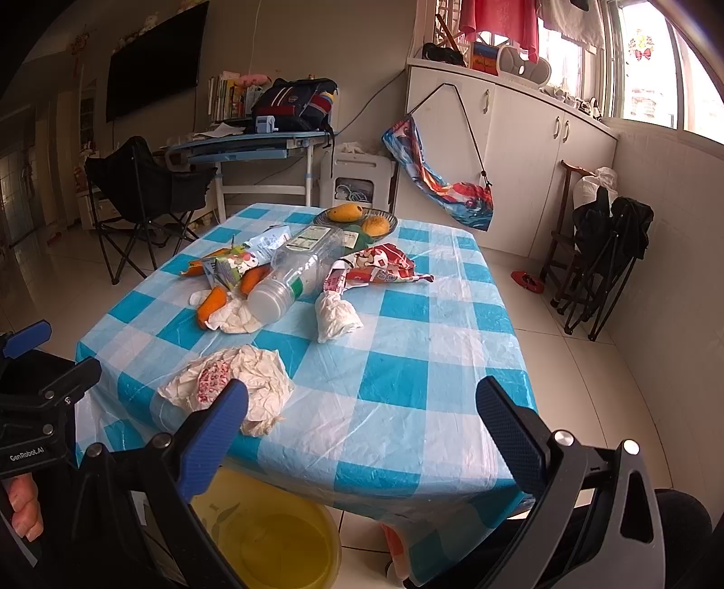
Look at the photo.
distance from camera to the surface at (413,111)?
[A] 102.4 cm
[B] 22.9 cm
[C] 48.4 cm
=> A
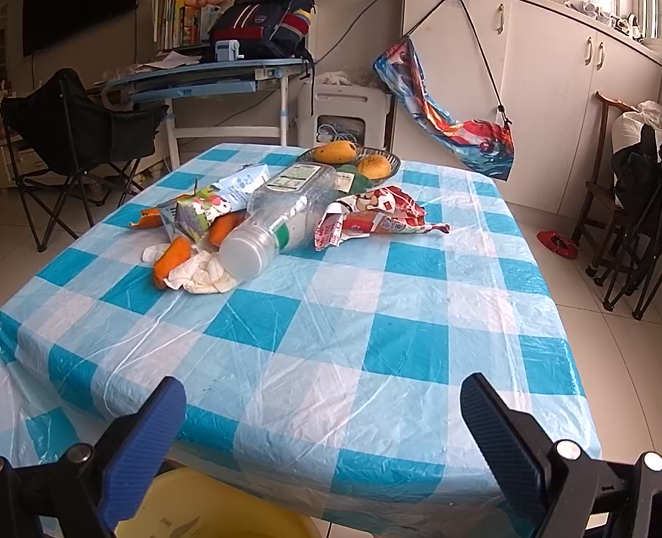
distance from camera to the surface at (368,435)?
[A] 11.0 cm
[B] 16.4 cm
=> B
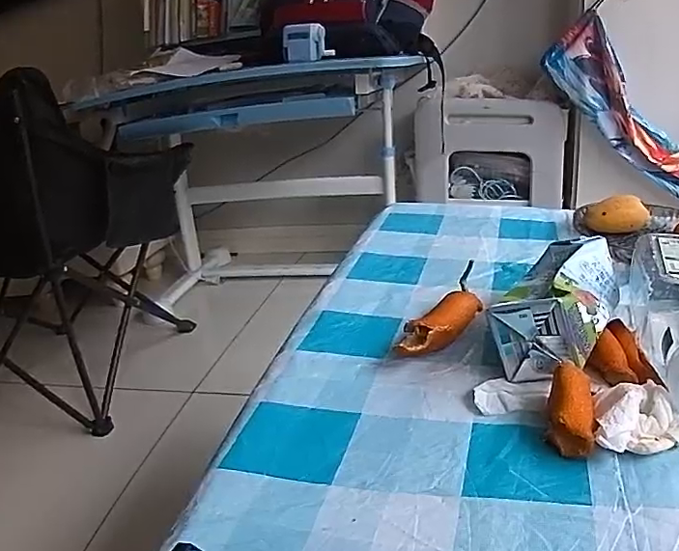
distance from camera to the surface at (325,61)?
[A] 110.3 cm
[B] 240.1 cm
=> A
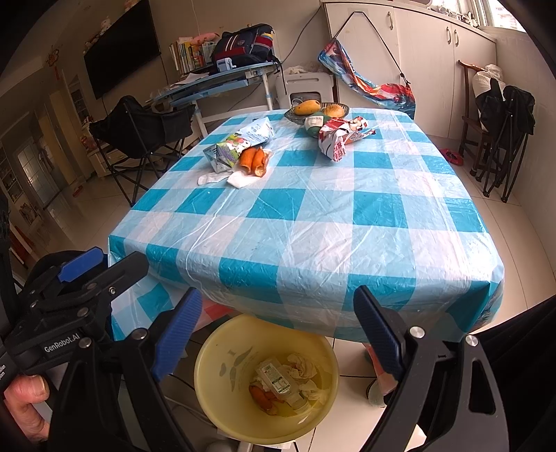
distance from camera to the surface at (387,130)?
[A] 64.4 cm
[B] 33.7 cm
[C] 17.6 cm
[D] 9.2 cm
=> B
